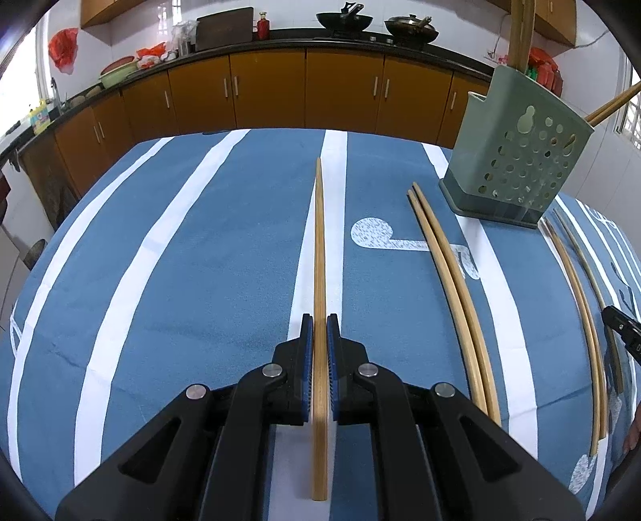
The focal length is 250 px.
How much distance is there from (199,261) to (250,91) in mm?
1248

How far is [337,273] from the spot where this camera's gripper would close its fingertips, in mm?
37

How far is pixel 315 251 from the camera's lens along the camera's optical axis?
6.39 inches

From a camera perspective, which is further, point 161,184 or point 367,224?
point 161,184

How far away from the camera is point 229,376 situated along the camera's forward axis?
0.11 meters

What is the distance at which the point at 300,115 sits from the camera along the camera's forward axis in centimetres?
114.0

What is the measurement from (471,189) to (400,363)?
0.16 m

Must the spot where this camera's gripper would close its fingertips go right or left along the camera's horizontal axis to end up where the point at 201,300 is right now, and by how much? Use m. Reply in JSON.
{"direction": "left", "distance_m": 0.071}

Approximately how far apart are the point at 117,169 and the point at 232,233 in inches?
10.22

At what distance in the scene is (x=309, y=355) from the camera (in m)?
0.09

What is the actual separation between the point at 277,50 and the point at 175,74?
569 mm

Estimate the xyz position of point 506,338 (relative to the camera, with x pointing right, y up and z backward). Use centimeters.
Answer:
(12.5, -5.2, -12.4)

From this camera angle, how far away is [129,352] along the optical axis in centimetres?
10.9

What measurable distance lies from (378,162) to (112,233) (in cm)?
28.1

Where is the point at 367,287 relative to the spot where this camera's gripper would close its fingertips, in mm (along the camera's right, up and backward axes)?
(30, 18, -18)

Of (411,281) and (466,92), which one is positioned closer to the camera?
(411,281)

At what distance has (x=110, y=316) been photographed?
12.1cm

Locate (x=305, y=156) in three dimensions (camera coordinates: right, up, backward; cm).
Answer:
(-1.5, 11.0, -24.8)

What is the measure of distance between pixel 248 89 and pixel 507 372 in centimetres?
138.7

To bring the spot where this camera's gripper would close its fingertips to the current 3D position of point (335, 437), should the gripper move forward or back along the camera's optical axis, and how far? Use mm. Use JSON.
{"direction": "back", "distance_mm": 37}

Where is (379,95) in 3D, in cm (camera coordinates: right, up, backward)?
(30.5, 83.8, -103.3)

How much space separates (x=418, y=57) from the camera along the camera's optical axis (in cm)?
83.9

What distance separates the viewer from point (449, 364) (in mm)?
116

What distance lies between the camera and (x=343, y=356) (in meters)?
0.09

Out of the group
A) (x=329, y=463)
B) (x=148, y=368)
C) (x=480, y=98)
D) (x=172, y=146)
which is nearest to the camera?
(x=329, y=463)

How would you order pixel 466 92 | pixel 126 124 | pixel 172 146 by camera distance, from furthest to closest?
1. pixel 126 124
2. pixel 466 92
3. pixel 172 146
